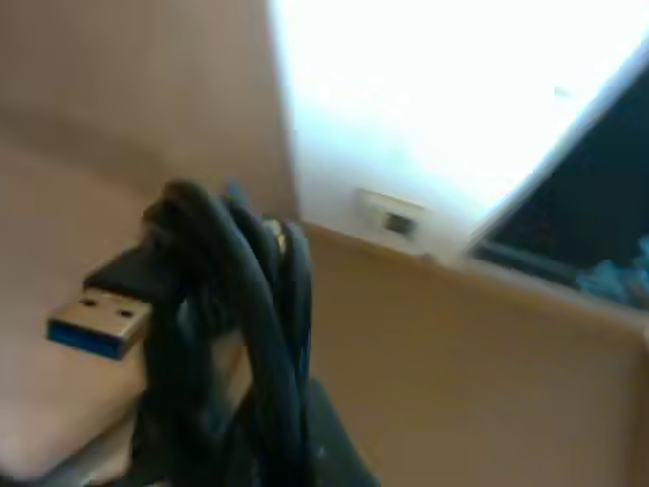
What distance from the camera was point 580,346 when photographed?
0.950 meters

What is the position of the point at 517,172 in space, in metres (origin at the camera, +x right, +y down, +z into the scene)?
(0.273, -0.101, 0.642)

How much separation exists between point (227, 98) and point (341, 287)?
608mm

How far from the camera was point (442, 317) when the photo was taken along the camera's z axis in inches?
38.51

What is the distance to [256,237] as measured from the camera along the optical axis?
97 mm

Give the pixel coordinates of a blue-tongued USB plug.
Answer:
(99,325)

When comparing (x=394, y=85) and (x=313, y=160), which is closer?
(x=394, y=85)

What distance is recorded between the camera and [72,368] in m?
0.356

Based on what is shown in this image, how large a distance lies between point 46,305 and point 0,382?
5.8cm

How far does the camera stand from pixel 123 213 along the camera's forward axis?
0.359m

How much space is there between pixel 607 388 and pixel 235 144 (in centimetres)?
87.7

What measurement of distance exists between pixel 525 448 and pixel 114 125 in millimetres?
915

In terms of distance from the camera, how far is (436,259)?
100.7cm

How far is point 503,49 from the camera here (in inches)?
18.47

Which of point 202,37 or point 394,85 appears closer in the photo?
point 202,37

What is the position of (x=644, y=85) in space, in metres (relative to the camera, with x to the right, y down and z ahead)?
(0.342, -0.169, 0.490)

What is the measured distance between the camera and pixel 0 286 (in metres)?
0.258

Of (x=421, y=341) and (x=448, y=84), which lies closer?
(x=448, y=84)
